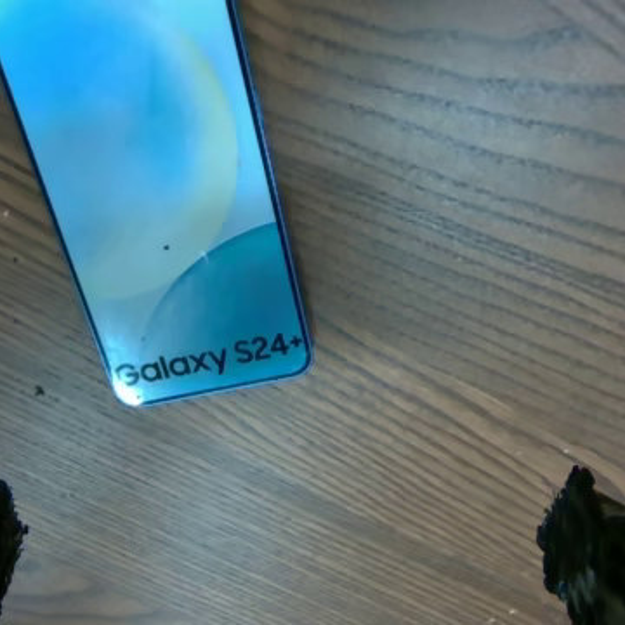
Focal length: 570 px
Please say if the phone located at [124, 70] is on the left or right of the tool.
left
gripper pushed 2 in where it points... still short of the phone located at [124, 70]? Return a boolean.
true
